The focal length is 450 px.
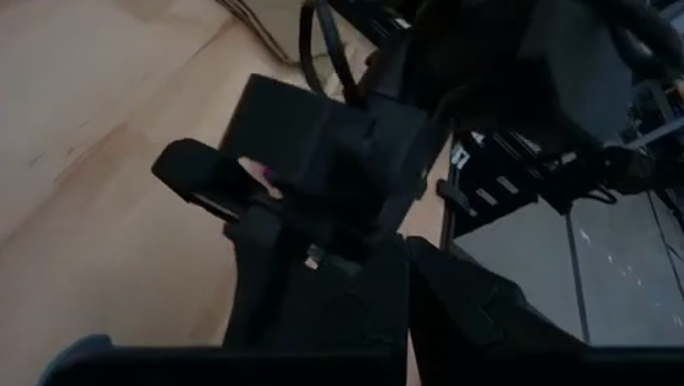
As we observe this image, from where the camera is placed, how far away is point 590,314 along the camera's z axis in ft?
8.974

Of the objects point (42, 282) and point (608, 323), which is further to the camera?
point (608, 323)

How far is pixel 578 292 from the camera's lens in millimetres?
2773

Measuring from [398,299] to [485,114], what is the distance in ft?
0.435

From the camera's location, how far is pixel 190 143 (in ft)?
0.770

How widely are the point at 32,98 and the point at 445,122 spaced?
0.289 m

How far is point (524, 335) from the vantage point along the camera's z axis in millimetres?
60

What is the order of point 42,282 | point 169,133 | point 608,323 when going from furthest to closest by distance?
point 608,323, point 169,133, point 42,282

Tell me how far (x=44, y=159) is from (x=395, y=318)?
0.317 m

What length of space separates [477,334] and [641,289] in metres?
4.227

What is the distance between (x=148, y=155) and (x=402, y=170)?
24.1cm

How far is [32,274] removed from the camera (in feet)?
0.886

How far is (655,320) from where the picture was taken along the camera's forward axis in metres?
3.343

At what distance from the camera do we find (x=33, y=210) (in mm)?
286

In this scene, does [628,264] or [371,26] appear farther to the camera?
[628,264]

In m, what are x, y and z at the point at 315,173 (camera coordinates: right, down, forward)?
(-0.009, -0.007, 0.158)

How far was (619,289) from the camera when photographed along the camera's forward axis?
10.521 ft

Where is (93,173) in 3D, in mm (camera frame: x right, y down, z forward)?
(-173, -14, 319)

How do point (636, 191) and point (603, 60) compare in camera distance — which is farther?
point (636, 191)

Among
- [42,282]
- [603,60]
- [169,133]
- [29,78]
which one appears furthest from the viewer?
[169,133]

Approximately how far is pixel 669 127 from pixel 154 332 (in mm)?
6320

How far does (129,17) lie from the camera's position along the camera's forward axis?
0.404 m

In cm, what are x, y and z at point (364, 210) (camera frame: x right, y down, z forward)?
(0.9, 0.7, 18.2)
